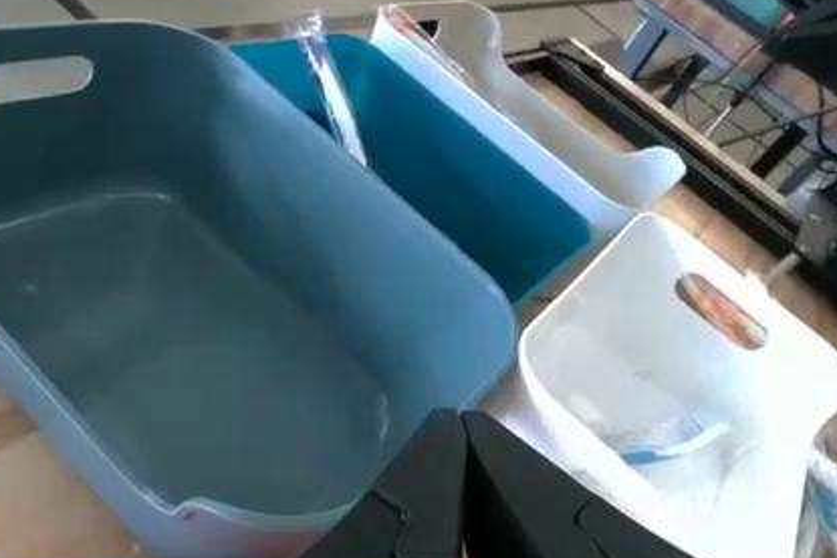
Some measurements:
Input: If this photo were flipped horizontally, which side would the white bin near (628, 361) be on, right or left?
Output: Left
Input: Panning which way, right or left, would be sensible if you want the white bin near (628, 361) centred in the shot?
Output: Right
